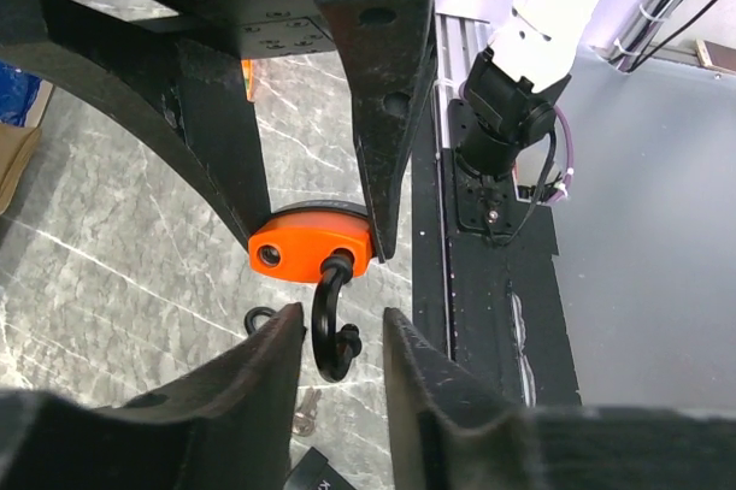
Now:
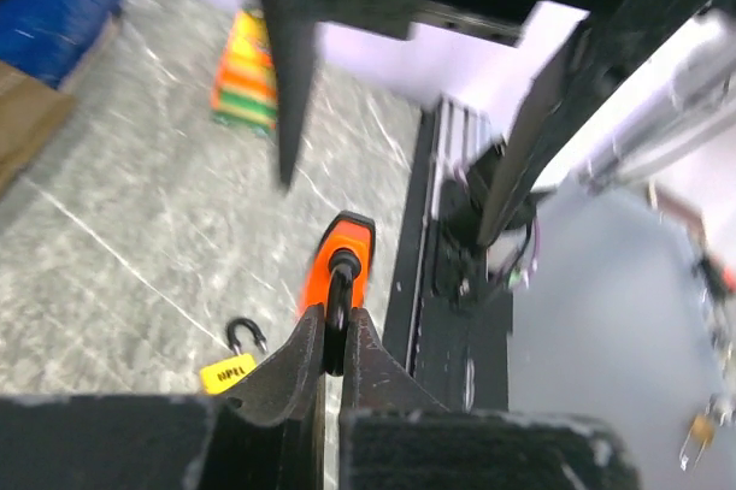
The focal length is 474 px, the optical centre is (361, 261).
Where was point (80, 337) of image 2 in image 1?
[104, 365]
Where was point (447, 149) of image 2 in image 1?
[447, 70]
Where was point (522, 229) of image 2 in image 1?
[544, 137]
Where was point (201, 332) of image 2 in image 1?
[221, 332]
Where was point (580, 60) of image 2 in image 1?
moved
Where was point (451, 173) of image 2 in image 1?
[456, 93]
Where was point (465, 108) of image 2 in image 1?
[459, 16]
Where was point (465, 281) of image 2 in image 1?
[492, 208]
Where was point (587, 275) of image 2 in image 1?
[636, 165]
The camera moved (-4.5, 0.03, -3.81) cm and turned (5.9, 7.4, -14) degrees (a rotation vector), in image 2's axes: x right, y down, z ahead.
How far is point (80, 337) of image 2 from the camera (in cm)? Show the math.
Same point in image 1: (104, 365)
Lens distortion: small
Corrected for the turn = (104, 365) rotated by (-5.9, -7.4, 14) degrees = (-15, 347)
Parallax in x = -15 - 80 = -95 px
Pixels from centre = -15 - 361 = -376 px
Depth = (focal length · move right - pixels from centre · move ahead) / parallax = (474 · (-4.5) - (-376) · (-3.81)) / (-95) = (-2133 - 1432.56) / (-95) = -3565.56 / (-95) = 37.5 cm
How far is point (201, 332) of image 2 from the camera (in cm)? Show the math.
Same point in image 1: (221, 332)
Lens distortion: small
Corrected for the turn = (221, 332) rotated by (-5.9, -7.4, 14) degrees = (128, 341)
Parallax in x = 128 - 201 = -73 px
Pixels from centre = 128 - 361 = -233 px
Depth = (focal length · move right - pixels from centre · move ahead) / parallax = (474 · (-4.5) - (-233) · (-3.81)) / (-73) = (-2133 - 887.73) / (-73) = -3020.73 / (-73) = 41.4 cm
